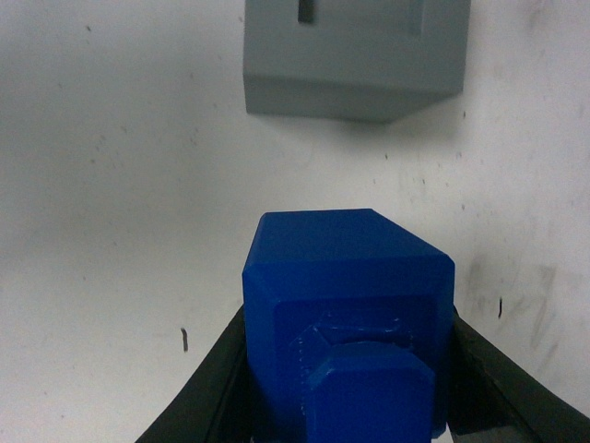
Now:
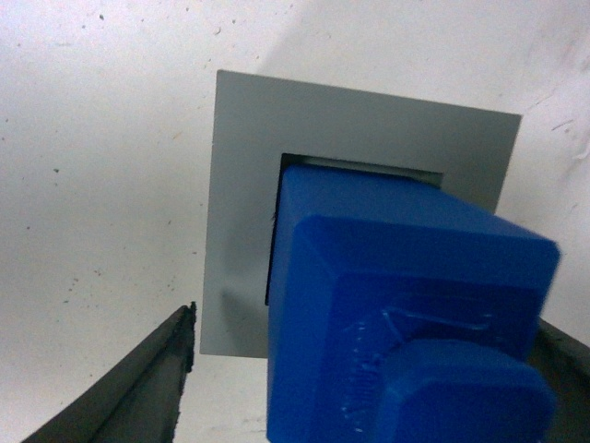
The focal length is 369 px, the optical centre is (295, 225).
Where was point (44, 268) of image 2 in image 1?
[73, 126]
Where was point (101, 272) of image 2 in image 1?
[127, 128]
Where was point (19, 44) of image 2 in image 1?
out of view
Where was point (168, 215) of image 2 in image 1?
[190, 70]
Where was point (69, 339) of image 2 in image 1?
[93, 201]
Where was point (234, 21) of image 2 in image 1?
out of view
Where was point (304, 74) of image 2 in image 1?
out of view
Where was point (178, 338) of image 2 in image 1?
on the gripper
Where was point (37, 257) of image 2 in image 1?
[66, 115]
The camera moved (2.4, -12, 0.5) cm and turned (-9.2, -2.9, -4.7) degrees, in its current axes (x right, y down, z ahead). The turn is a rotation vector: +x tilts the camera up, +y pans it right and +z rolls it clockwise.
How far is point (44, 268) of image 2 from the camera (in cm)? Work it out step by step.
Match in image 1: (73, 126)
Lens distortion: small
Corrected for the turn = (73, 126) rotated by (9.2, 2.9, 4.7) degrees = (97, 45)
Parallax in y = 45 - 268 = -223 px
Pixels from centre = 45 - 225 = -180 px
Depth = (focal length * move down - pixels from centre * move ahead) / parallax = (369 * (-12) - (-180) * 0.5) / (-223) = (-4428 - (-90)) / (-223) = -4338 / (-223) = 19.5 cm
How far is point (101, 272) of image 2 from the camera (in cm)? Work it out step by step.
Match in image 1: (127, 128)
Lens distortion: small
Corrected for the turn = (127, 128) rotated by (9.2, 2.9, 4.7) degrees = (151, 51)
Parallax in y = 51 - 272 = -221 px
Pixels from centre = 51 - 225 = -174 px
Depth = (focal length * move down - pixels from centre * move ahead) / parallax = (369 * (-12) - (-174) * 0.5) / (-221) = (-4428 - (-87)) / (-221) = -4341 / (-221) = 19.6 cm
